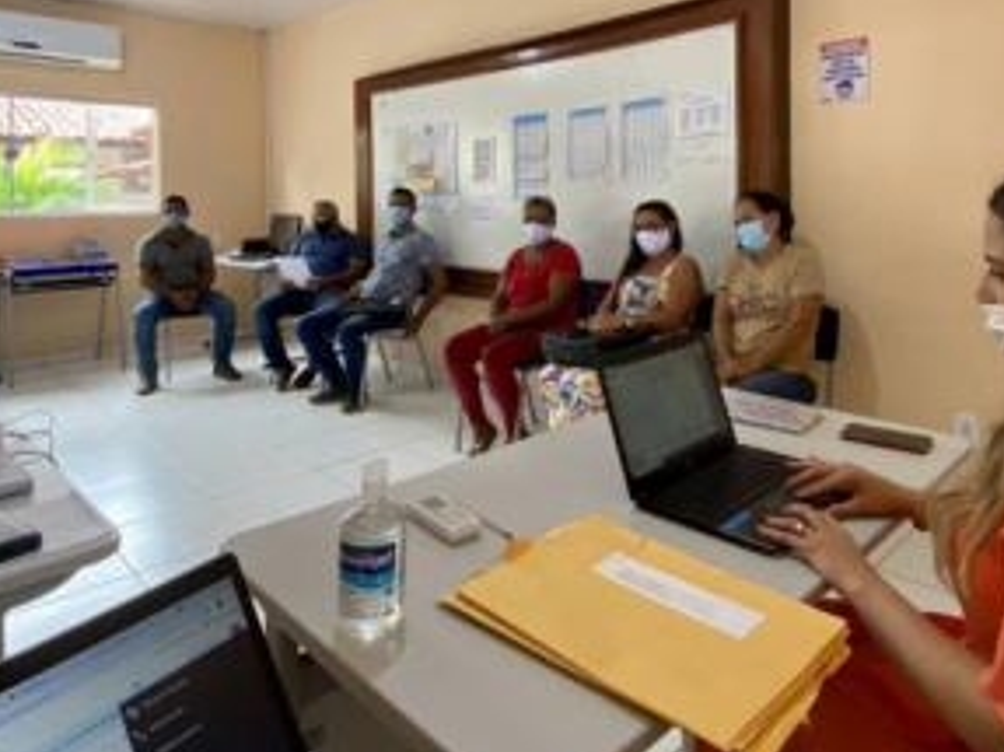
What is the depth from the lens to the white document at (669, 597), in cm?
113.3
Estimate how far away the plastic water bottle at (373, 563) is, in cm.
107.1
